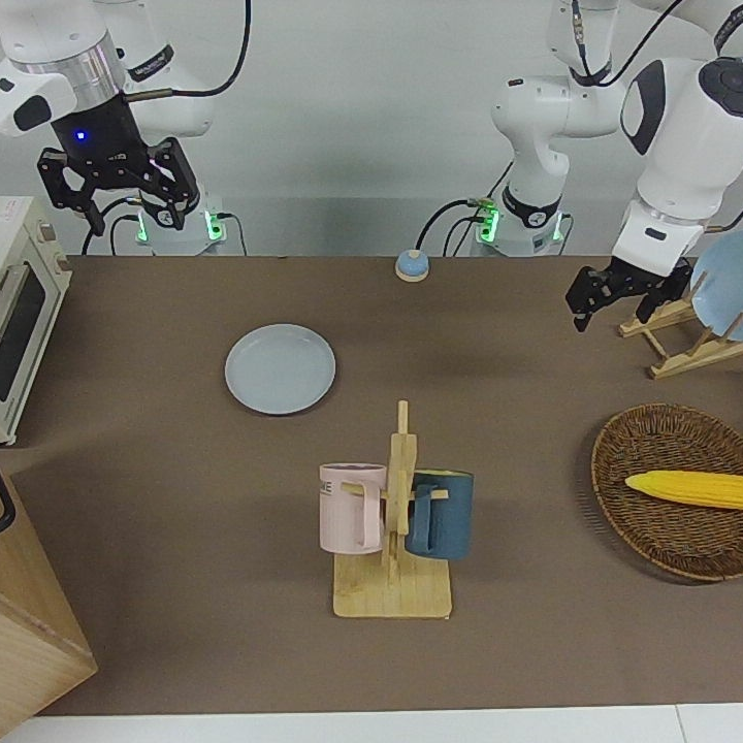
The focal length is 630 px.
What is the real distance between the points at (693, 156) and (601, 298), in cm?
22.0
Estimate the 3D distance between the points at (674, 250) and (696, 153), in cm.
9.9
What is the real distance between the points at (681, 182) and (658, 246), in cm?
6.6
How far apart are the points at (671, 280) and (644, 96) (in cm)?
24.9
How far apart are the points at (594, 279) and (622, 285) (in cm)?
4.4
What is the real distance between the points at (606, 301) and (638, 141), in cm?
19.7
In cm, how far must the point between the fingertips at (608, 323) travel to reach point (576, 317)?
6.1
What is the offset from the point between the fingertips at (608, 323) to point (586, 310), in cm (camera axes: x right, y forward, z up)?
-4.9, -5.3, 1.3
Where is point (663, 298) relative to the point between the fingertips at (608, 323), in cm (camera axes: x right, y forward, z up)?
6.0, -3.1, 3.0
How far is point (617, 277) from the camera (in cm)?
77.2
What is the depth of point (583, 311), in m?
0.815
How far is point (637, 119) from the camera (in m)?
0.682
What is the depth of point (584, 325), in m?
0.837
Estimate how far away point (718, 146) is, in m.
0.601
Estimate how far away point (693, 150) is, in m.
0.613
